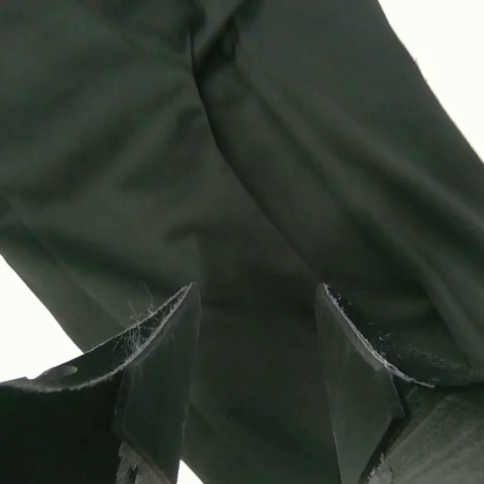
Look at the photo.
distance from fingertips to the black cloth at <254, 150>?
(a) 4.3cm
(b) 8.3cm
(b)
